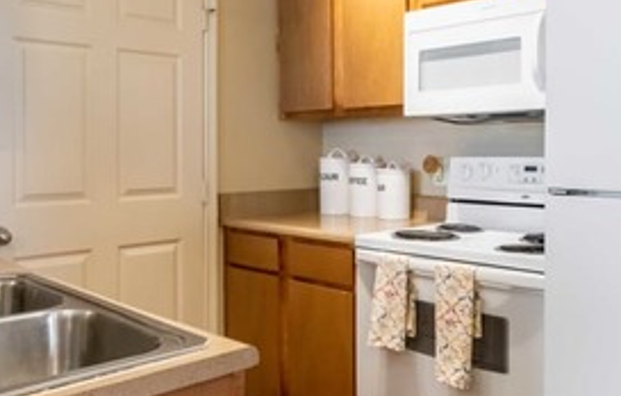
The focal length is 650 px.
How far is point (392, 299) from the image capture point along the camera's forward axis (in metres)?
2.14

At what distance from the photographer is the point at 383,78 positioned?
264 cm

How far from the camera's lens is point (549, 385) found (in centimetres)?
163

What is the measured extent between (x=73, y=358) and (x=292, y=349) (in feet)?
4.45

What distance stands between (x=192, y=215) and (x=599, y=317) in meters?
1.80

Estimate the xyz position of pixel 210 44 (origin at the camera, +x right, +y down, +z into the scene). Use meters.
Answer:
(-0.45, -0.69, 2.86)

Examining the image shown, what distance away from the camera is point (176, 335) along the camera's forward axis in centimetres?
116

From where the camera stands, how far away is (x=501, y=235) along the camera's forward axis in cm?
234

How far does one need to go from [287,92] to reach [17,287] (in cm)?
174

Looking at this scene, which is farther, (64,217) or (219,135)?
(219,135)

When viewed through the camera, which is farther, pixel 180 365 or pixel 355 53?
pixel 355 53

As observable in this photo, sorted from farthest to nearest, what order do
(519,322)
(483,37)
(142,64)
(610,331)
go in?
(142,64)
(483,37)
(519,322)
(610,331)

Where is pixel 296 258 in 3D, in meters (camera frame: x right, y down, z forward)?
(-0.05, 0.23, 2.58)

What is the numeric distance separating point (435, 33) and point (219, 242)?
4.38ft

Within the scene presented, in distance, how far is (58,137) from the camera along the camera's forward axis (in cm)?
244

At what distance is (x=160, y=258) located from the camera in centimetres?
276

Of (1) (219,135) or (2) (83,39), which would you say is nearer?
(2) (83,39)

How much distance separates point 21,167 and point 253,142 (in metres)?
1.08

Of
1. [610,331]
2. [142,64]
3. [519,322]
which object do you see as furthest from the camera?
[142,64]

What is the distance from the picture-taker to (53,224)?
2443 millimetres

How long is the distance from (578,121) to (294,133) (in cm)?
188

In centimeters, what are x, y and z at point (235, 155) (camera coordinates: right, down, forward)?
(-35, -20, 302)

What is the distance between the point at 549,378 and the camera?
1.62 meters
